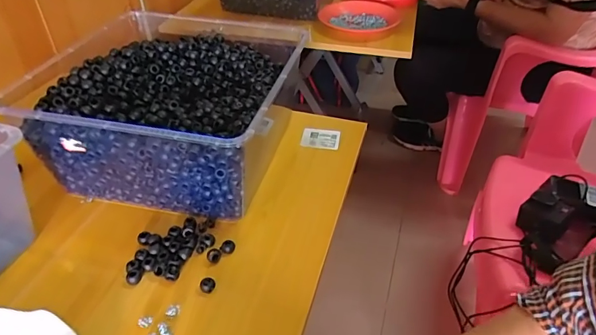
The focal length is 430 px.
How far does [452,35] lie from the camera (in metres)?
1.08

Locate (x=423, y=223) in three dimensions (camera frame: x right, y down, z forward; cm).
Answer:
(34.9, 15.2, 117.9)

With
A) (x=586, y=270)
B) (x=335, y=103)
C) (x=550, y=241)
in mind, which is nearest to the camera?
(x=586, y=270)

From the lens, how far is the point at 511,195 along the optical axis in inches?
32.71

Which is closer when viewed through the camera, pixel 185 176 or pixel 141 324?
pixel 141 324

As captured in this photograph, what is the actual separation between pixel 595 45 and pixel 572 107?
277 mm

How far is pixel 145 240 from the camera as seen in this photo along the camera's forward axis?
1.714ft

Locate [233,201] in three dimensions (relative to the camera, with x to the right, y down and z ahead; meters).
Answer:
(-0.075, 0.040, 0.526)

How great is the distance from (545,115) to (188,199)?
74.6cm

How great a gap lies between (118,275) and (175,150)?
15.2cm

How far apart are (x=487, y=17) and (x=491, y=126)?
62.8 centimetres

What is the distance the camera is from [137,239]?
0.53 metres

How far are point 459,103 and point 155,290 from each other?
0.94 metres

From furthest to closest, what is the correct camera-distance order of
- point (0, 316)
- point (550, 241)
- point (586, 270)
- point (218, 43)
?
point (550, 241), point (218, 43), point (0, 316), point (586, 270)

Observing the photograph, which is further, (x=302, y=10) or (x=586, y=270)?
(x=302, y=10)

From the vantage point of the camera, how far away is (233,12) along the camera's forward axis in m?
1.08

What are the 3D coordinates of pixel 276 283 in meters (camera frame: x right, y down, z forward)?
(-0.023, 0.135, 0.517)

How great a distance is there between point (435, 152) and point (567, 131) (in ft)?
1.80

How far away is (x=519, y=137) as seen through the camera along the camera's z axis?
1.61 metres

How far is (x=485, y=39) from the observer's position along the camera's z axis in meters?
1.08

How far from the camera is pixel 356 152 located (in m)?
0.68

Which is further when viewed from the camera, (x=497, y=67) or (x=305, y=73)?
(x=305, y=73)

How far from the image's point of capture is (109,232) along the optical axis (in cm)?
54.9
